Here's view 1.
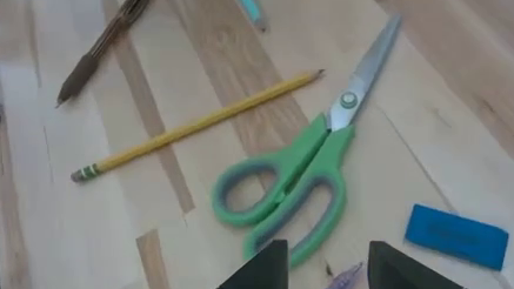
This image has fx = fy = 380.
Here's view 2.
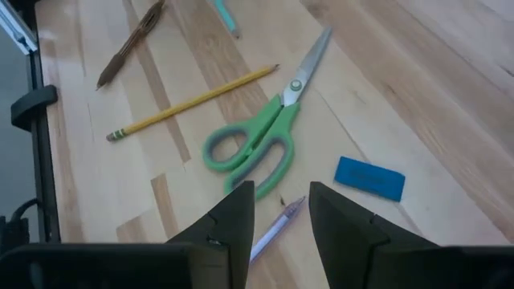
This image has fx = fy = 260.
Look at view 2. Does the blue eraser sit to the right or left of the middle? right
